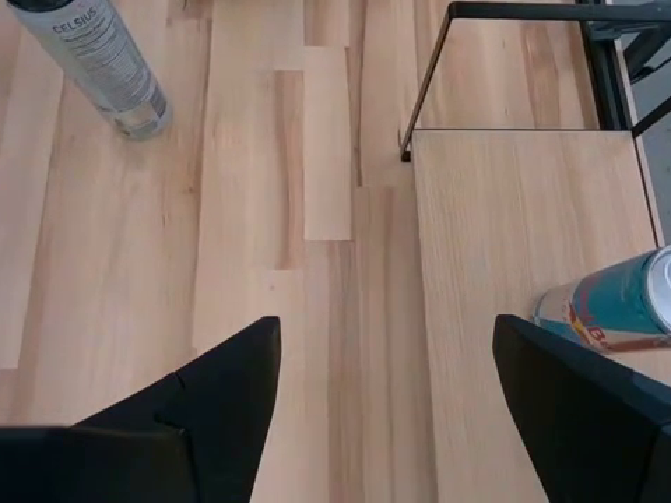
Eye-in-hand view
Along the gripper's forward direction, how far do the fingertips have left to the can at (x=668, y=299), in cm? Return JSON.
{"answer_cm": 10.4}
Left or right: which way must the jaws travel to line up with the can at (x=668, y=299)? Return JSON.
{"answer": "right"}
